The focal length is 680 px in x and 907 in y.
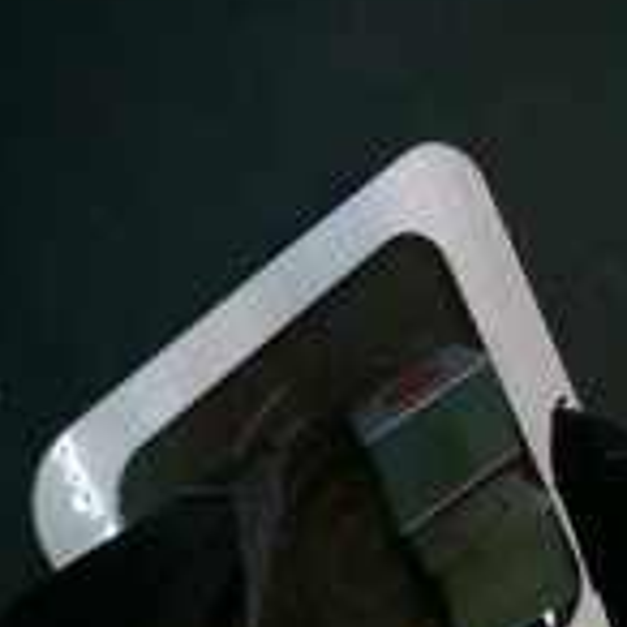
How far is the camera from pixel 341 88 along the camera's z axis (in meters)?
0.23

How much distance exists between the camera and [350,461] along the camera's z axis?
0.716ft

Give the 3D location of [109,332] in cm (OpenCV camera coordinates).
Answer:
(-6.5, 0.5, 22.8)

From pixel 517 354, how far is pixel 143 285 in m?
0.12

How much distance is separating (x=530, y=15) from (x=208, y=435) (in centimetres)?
15.4

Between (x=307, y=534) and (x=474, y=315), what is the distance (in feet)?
0.25

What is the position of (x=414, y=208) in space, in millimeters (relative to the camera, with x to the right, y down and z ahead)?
(33, -25, 215)

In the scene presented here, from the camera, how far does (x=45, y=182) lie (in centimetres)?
22.7

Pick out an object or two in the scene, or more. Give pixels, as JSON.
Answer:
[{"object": "stove", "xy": [350, 551]}]

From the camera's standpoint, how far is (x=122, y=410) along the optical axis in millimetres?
213

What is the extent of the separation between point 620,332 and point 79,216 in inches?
7.53

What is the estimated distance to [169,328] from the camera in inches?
9.00

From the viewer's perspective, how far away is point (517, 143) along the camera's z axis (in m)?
0.23

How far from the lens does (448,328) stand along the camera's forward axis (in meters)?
0.22

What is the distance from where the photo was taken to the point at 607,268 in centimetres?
23.9
